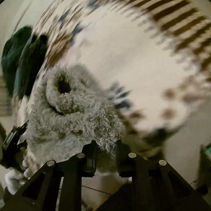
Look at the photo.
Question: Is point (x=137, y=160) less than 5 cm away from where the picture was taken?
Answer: no

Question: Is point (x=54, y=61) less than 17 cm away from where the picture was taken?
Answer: no

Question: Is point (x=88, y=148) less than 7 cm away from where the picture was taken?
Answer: no

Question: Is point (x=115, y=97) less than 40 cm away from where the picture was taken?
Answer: yes

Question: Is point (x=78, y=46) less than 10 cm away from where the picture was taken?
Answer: no

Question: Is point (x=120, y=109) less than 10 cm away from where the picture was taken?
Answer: no

